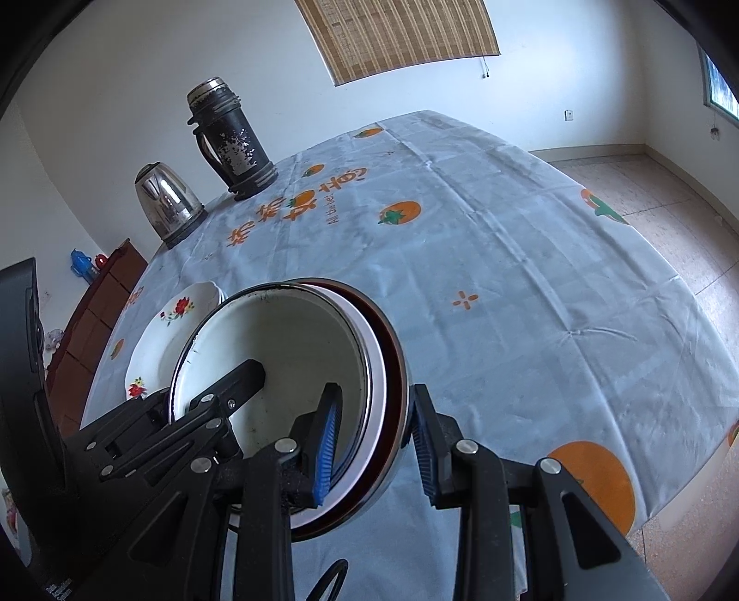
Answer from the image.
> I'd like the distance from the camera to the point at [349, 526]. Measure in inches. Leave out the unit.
5.6
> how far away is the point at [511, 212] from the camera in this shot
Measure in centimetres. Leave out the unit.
27.2
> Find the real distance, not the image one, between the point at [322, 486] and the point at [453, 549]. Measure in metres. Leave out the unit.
0.115
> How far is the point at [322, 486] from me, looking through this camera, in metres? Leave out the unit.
0.069
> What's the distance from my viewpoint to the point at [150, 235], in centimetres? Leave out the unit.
183.1
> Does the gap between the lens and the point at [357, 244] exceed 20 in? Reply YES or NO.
NO
